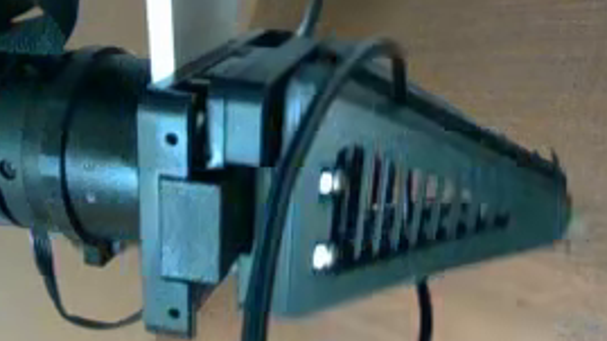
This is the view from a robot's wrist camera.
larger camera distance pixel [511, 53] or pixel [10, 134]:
Pixel [511, 53]
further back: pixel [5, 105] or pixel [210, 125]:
Pixel [5, 105]
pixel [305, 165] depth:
180 mm
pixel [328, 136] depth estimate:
177 mm
